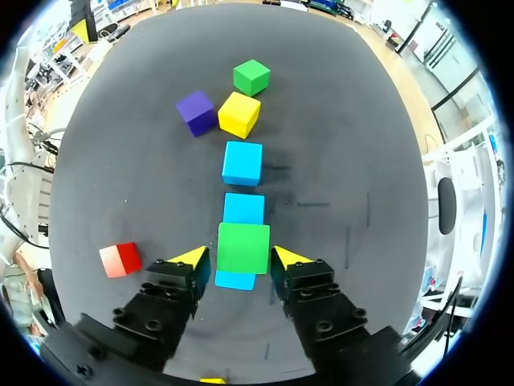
Operator: Ranking the yellow cube at pixel x=238, y=114 and the green cube at pixel x=243, y=243 by distance from the camera, which comes out farther? Answer in a sentence.
Robot: I'd go with the yellow cube.
Operator: Give your best guess for how wide the green cube at pixel x=243, y=243 is. Report lengths in m. Tell me briefly.
Robot: Somewhere near 0.029 metres.
Operator: Depth of the purple cube at pixel x=195, y=108 from the viewer? Report lengths in m. Tell me briefly.
Robot: Roughly 0.142 metres.
